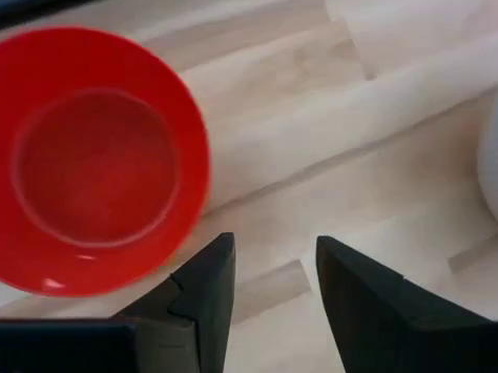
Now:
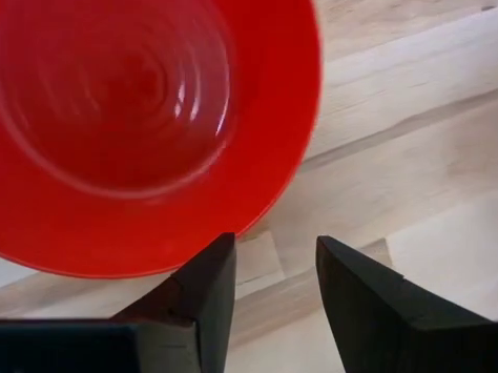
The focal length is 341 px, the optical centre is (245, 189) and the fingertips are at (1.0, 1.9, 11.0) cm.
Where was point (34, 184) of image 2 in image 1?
[23, 229]
